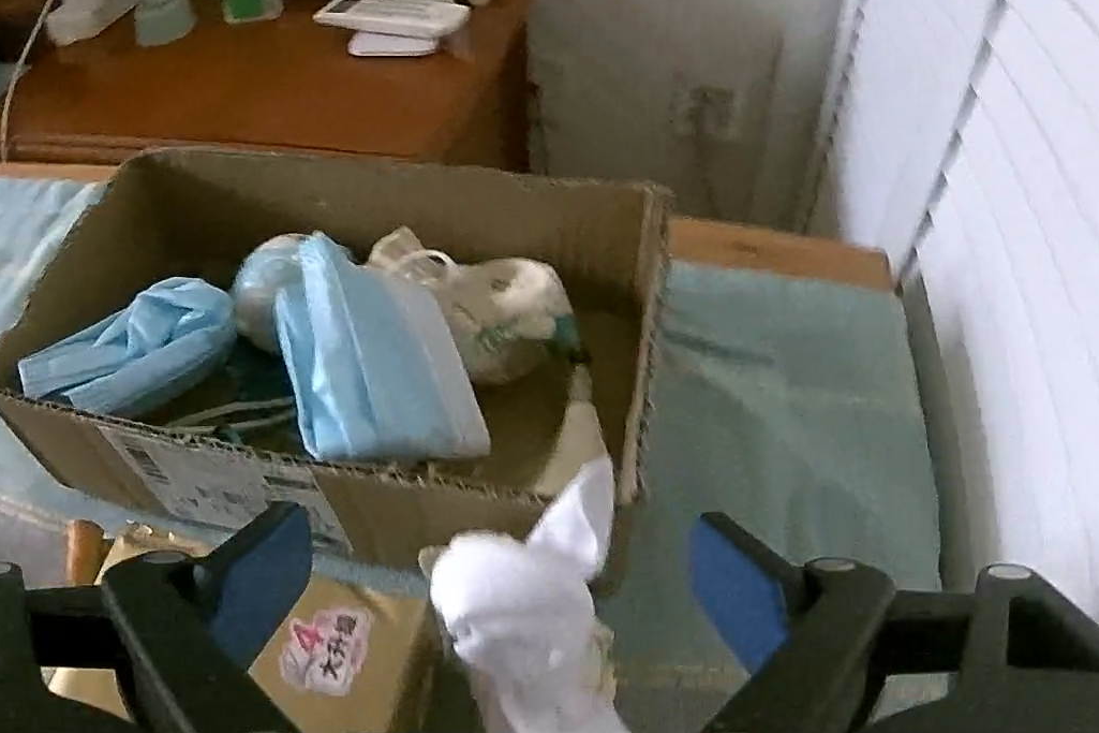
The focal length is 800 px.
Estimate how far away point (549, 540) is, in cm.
20.0
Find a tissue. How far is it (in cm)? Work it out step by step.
Pixel: (530, 621)
Opposite edges: (435, 607), (592, 599)
Apparent span = √((592 − 435)² + (607 − 599)²) = 157 px
Physical span ≈ 3.9 cm
Depth = focal length × physical span ÷ apparent span = 800 × 3.9 ÷ 157 = 19.9 cm
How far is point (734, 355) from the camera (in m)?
0.322
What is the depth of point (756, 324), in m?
0.334
